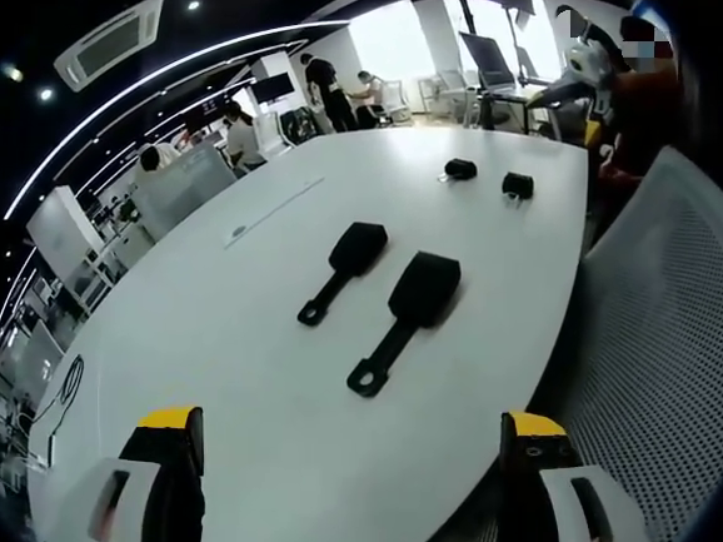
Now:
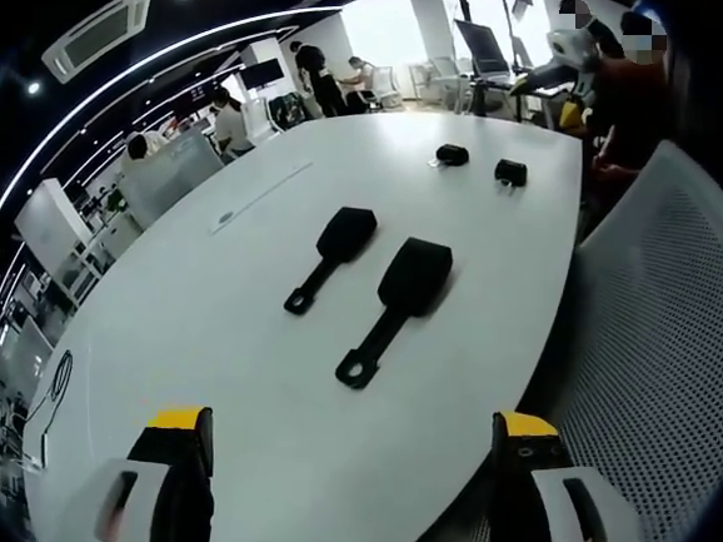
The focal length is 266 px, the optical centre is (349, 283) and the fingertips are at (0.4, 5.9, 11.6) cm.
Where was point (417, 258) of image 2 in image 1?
[426, 271]
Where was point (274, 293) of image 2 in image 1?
[286, 305]
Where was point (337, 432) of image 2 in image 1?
[346, 438]
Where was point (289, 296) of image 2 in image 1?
[302, 308]
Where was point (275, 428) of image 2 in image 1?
[285, 435]
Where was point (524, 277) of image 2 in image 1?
[530, 289]
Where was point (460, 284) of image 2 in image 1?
[469, 296]
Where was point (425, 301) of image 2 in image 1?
[434, 312]
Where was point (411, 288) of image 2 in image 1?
[420, 300]
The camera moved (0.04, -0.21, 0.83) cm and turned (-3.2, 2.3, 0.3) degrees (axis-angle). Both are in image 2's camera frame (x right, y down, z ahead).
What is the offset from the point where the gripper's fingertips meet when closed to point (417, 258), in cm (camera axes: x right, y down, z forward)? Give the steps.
Match in image 1: (426, 271)
Lens distortion: small
With the camera's turn undone = (426, 271) rotated by (3.2, -2.3, -0.3) degrees = (415, 256)
Disparity in x = 415 − 417 = -2 px, too small to triangulate
Depth ≈ 24.7 cm
Right of the camera ≈ 6.5 cm
Down from the camera ≈ -2.3 cm
From the fingertips = (right, down, depth) − fingertips = (6.5, -2.3, 24.7) − (0.4, 5.9, 11.6) = (6.1, -8.2, 13.1) cm
Between the fingers? no
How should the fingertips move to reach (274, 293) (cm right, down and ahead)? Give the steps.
Match in image 1: (286, 305)
Lens distortion: small
With the camera's turn undone = (286, 305) rotated by (3.2, -2.3, -0.3) degrees = (275, 291)
Disparity in y = 291 − 293 = -2 px, too small to triangulate
Depth ≈ 32.1 cm
Right of the camera ≈ -9.3 cm
Down from the camera ≈ 1.3 cm
From the fingertips = (right, down, depth) − fingertips = (-9.3, 1.3, 32.1) − (0.4, 5.9, 11.6) = (-9.7, -4.6, 20.5) cm
Between the fingers? no
